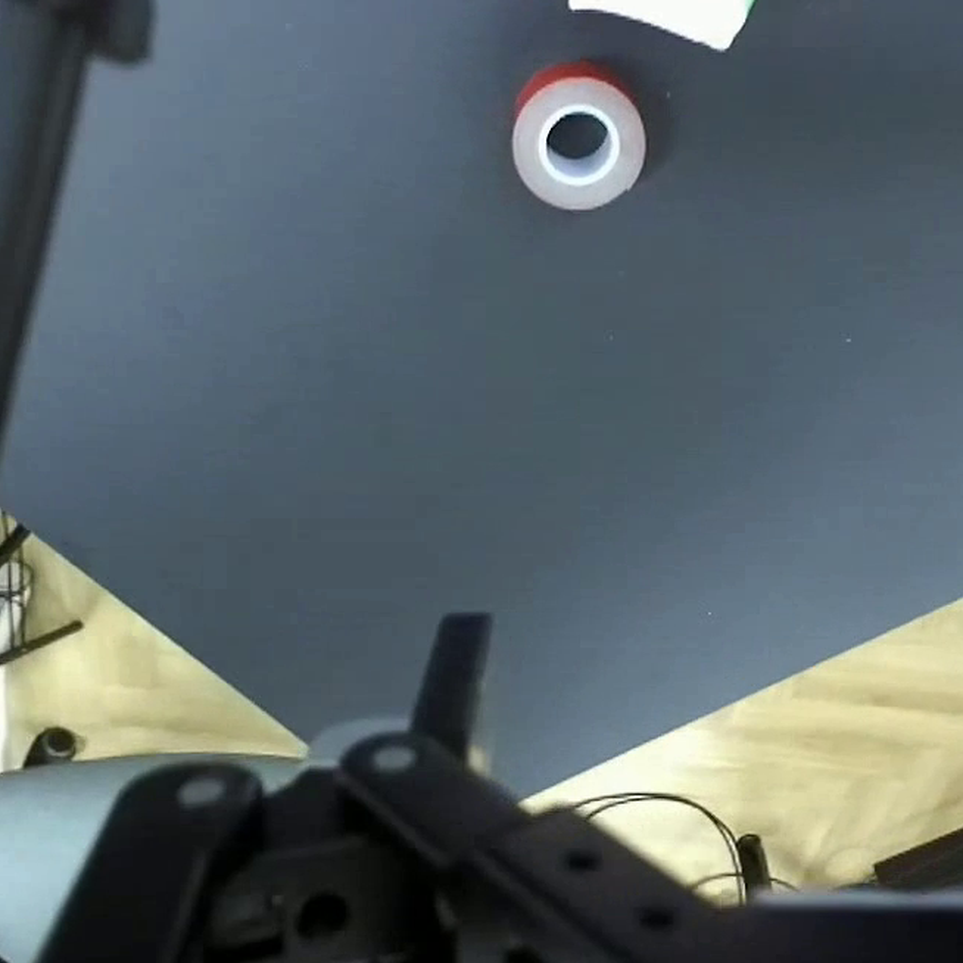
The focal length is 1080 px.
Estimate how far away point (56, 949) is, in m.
0.09
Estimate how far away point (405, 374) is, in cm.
52.0
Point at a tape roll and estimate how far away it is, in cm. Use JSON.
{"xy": [570, 90], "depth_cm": 41.7}
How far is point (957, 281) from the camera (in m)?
0.50
